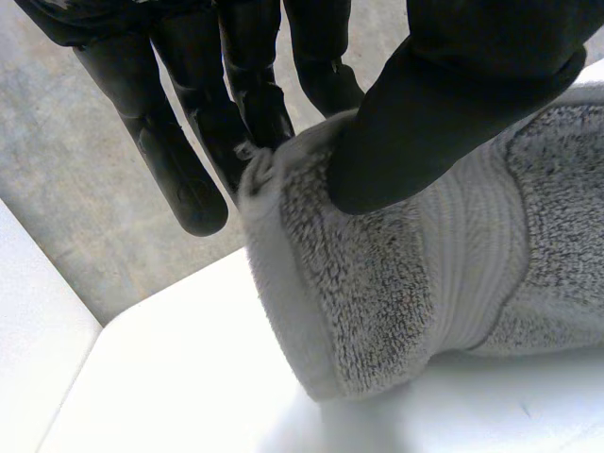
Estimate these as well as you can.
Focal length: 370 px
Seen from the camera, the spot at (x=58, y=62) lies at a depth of 54.3cm.
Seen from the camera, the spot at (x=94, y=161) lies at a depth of 59.1cm.
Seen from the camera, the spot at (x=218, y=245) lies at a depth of 67.4cm.
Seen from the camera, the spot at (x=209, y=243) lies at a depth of 67.0cm.
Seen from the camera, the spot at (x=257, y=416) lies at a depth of 29.3cm.
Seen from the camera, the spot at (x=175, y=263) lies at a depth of 66.4cm.
